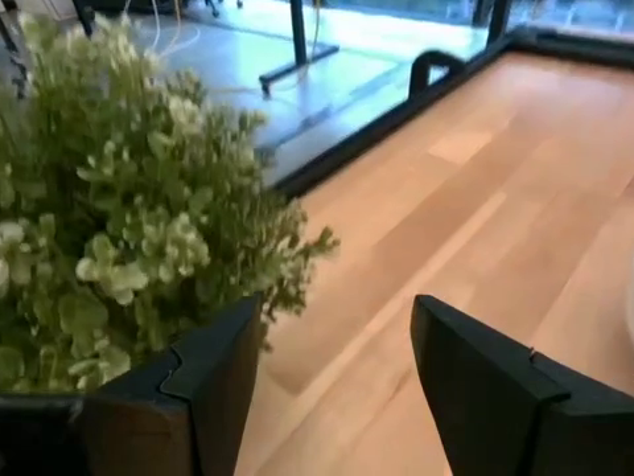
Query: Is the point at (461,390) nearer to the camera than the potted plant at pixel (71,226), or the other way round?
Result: The point at (461,390), I think.
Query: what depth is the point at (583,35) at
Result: The point at (583,35) sits about 71.5 cm away.
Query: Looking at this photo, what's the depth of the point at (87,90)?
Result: 15.1 cm or so.
